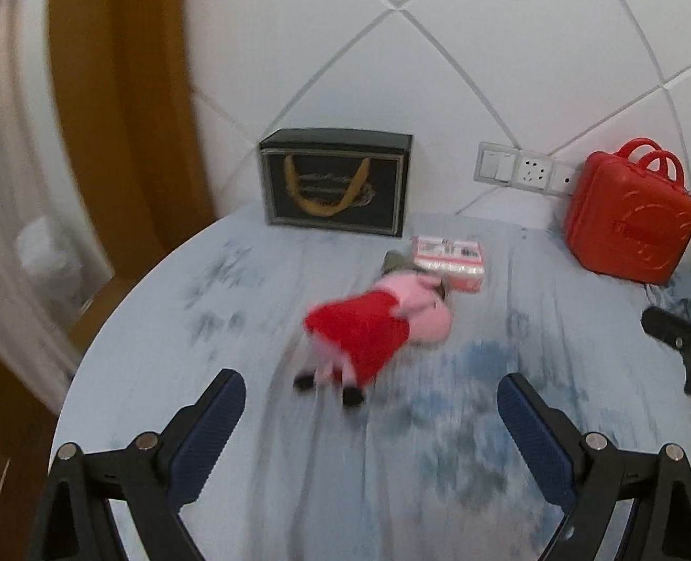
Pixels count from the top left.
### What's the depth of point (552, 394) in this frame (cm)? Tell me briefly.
Point (552, 394) sits about 33.5 cm away.

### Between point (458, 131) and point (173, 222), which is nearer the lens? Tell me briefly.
The nearer one is point (458, 131).

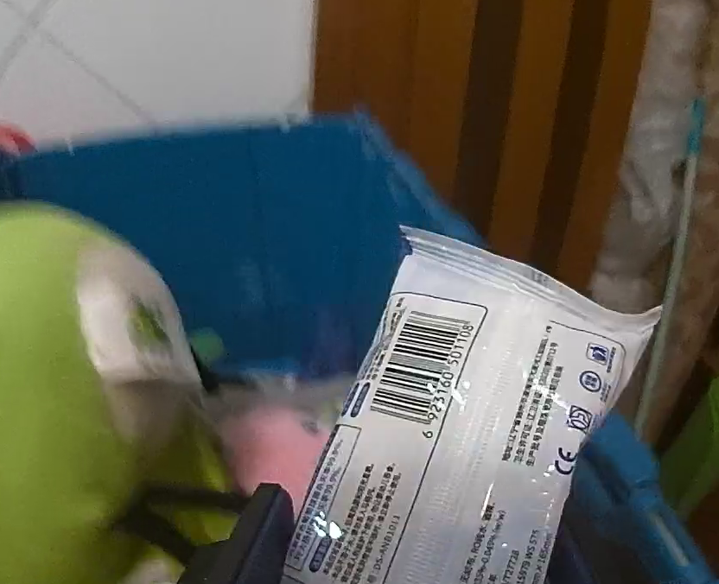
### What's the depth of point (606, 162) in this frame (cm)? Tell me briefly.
Point (606, 162) sits about 76.8 cm away.

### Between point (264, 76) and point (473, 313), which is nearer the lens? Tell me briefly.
The nearer one is point (473, 313).

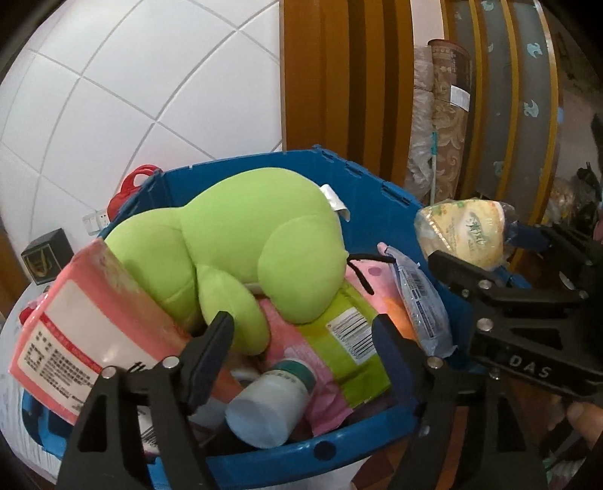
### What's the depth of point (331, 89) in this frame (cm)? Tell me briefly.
Point (331, 89) sits about 56.5 cm away.

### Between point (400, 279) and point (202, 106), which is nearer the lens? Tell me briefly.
The nearer one is point (400, 279).

